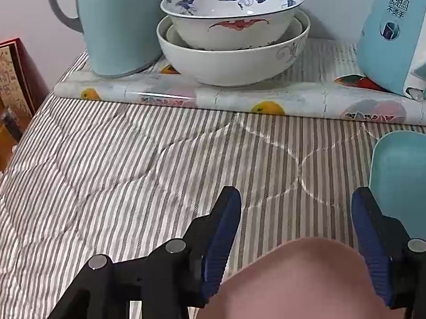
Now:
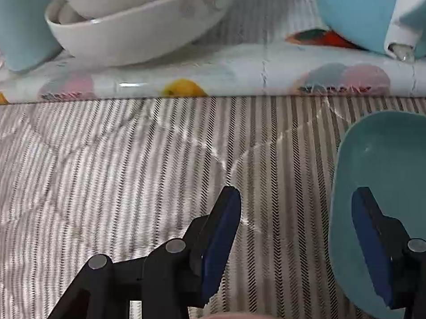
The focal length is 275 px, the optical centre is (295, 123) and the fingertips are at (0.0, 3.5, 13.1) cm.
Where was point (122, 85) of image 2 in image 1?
[221, 100]
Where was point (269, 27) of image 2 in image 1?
[321, 70]
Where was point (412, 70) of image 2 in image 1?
[421, 106]
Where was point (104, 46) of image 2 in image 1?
[212, 71]
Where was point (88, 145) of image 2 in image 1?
[189, 139]
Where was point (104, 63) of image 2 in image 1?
[204, 82]
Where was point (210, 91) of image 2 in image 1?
[288, 112]
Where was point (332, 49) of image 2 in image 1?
[367, 90]
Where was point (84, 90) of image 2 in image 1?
[187, 99]
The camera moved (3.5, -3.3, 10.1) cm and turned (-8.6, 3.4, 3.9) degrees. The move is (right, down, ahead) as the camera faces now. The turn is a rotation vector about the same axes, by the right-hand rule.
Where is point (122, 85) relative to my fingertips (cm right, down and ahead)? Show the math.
Same point in image 1: (221, 100)
Lens distortion: too large to triangulate
Depth by eye ~ 18.9 cm
Right of the camera ~ -14.0 cm
Down from the camera ~ -3.1 cm
Offset = (right, down, depth) - fingertips = (-14.0, -3.1, 18.9) - (0.0, 3.5, 13.1) = (-14.0, -6.6, 5.8) cm
If I closed now, would that point be between the fingertips? no
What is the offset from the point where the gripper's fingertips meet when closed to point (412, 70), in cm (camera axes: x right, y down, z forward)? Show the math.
Same point in image 1: (421, 106)
Lens distortion: too large to triangulate
Depth by eye ~ 21.4 cm
Right of the camera ~ 9.8 cm
Down from the camera ~ -4.5 cm
Offset = (right, down, depth) - fingertips = (9.8, -4.5, 21.4) - (0.0, 3.5, 13.1) = (9.8, -8.0, 8.3) cm
If I closed now, would that point be between the fingertips? no
